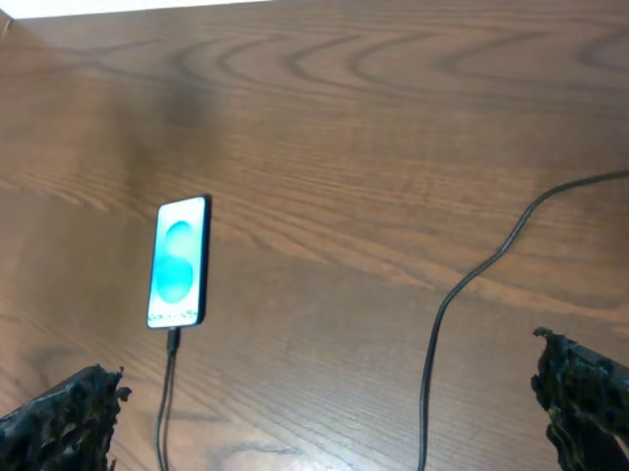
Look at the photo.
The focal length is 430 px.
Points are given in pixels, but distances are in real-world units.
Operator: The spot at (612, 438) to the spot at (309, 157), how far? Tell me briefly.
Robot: About 44.2cm.
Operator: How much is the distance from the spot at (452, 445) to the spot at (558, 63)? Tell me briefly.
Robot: The distance is about 37.3cm.
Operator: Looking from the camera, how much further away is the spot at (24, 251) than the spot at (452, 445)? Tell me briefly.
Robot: My estimate is 27.6cm.
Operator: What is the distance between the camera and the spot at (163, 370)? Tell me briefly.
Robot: 47.6cm from the camera.
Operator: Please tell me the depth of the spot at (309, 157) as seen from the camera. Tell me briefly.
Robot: It's roughly 49.2cm from the lens.
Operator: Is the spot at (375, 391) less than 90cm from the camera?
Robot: Yes
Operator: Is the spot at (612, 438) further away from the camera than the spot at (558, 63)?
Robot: No
